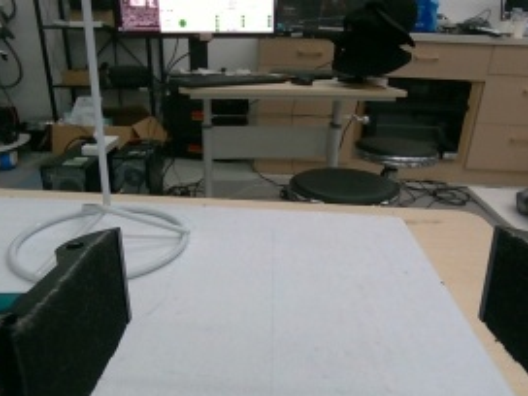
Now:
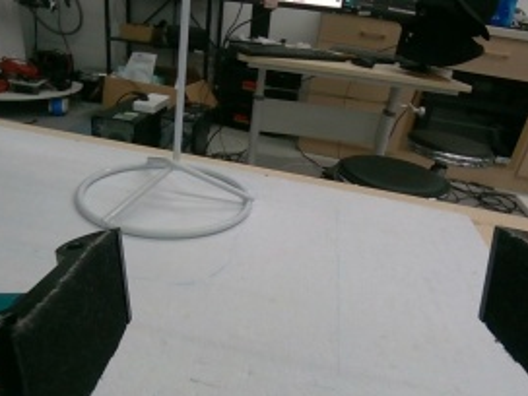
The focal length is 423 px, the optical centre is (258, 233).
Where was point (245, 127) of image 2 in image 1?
[199, 156]
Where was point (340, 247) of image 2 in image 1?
[276, 266]
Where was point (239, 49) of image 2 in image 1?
[179, 83]
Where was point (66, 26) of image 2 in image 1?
[6, 79]
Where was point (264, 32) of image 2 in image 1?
[204, 63]
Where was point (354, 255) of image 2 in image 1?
[289, 272]
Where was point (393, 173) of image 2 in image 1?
[344, 183]
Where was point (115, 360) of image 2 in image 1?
out of view
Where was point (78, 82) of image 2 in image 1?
[25, 133]
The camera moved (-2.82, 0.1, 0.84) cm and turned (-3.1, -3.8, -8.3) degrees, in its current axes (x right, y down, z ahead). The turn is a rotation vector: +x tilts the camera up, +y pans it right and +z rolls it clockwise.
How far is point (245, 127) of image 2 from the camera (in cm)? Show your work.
Same point in image 1: (199, 156)
Lens distortion: small
With the camera's turn undone = (199, 156) rotated by (3.1, 3.8, 8.3) degrees = (240, 127)
Disparity in x = 240 − 245 = -5 px, too small to triangulate
Estimated depth ≈ 263.9 cm
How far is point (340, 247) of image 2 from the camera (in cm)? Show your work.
Same point in image 1: (276, 266)
Lens distortion: small
With the camera's turn undone = (276, 266) rotated by (3.1, 3.8, 8.3) degrees = (301, 248)
Disparity in x = 301 − 340 = -39 px
Pixels from centre = 301 − 258 = 43 px
Depth = (focal length × move right − pixels from centre × move ahead) / disparity = (423 × (-2.82) − 43 × 0.84) / (-39) = (-1192.86 − 36.12) / (-39) = -1228.98 / (-39) = 31.5 cm
